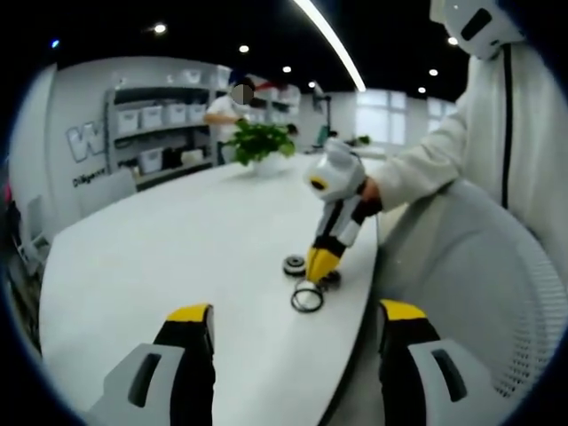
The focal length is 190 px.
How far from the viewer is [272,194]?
68.1 cm

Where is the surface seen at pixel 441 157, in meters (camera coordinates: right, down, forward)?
(0.255, -0.102, 0.232)

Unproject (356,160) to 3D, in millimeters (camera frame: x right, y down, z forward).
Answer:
(93, -82, 248)

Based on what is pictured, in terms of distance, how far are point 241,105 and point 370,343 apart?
1934mm

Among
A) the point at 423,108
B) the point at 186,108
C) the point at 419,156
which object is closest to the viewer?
the point at 419,156

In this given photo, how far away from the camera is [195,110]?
1899mm

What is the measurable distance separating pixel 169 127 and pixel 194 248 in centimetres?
208.6

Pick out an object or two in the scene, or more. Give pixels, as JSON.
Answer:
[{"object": "rings", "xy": [308, 299]}]

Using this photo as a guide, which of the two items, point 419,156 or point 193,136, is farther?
point 193,136

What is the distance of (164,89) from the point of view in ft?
4.88

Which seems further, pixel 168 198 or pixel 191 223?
pixel 168 198

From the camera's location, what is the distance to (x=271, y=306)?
240mm

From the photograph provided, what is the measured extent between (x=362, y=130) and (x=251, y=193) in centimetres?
484.2

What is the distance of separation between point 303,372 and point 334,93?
580.8cm

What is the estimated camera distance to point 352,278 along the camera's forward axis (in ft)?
0.94

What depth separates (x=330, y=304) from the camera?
0.791 feet

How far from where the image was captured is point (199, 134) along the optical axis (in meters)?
2.65

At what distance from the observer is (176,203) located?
0.63 metres
